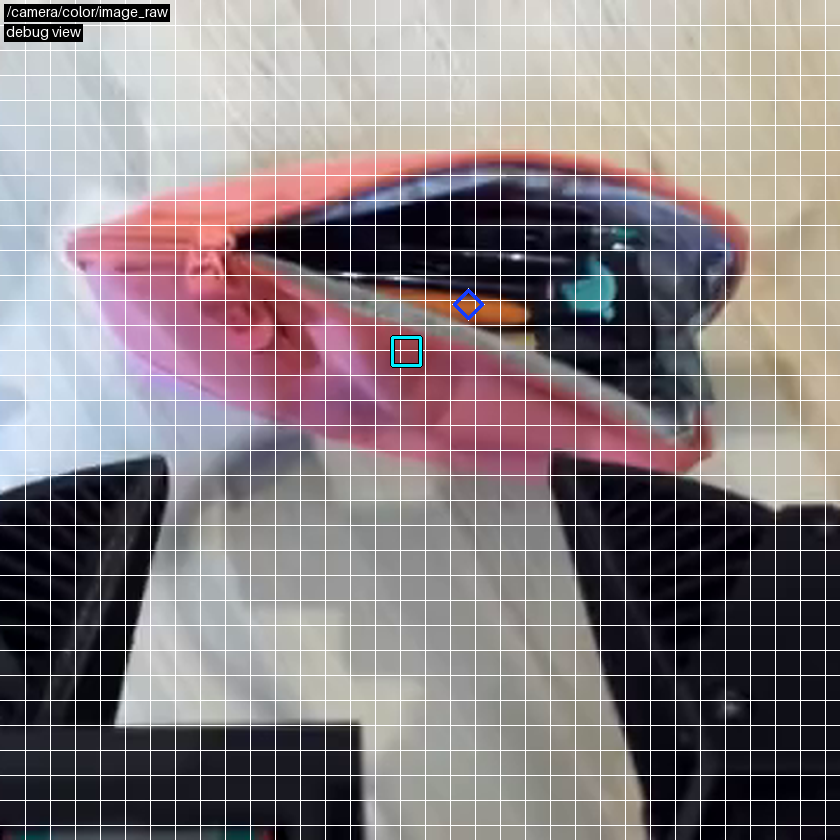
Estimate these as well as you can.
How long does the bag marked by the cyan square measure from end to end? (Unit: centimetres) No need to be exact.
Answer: I make the bag marked by the cyan square about 22 cm.
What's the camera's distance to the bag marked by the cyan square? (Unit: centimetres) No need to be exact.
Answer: That's 27 cm.
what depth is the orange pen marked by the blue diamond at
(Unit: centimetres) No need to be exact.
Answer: About 30 cm.
